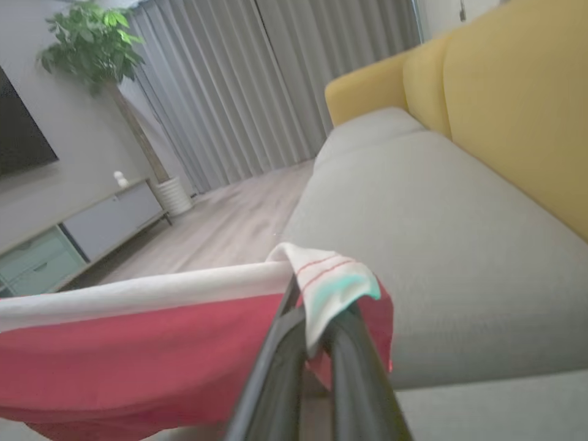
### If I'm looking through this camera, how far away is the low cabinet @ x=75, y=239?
2.12 m

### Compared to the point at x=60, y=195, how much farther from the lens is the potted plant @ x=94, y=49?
0.38 m

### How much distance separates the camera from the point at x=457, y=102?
1.05 m

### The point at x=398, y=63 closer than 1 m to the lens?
No

